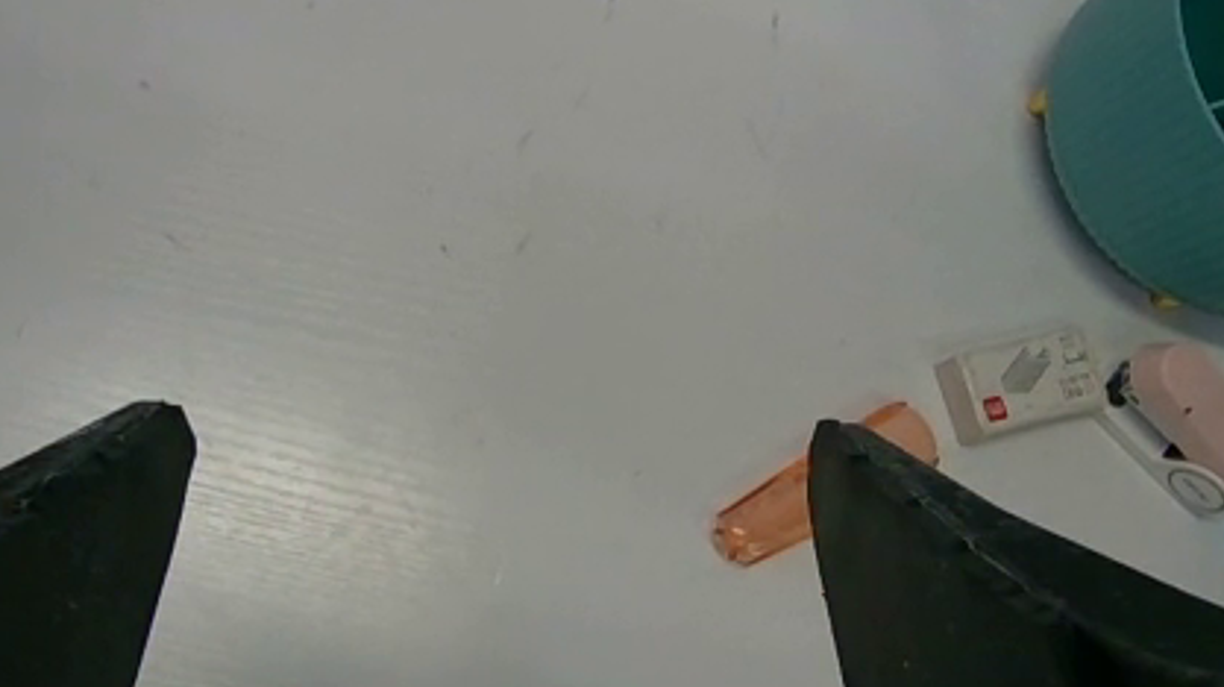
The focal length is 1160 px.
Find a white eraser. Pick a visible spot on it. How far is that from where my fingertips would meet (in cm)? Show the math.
Where the fingertips would meet: at (490, 442), depth ≈ 14.9 cm
White eraser: at (1022, 383), depth ≈ 40.2 cm
Forward = object depth − fingertip depth = 40.2 − 14.9 = 25.3 cm
Right of the fingertips ≈ 17.6 cm
Down from the fingertips ≈ 0.8 cm
Straight-line distance = √(forward² + right² + down²) = √(25.3² + 17.6² + 0.8²) = 30.8 cm
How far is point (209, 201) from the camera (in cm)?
38.7
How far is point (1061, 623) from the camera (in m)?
0.080
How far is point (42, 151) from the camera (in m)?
0.381
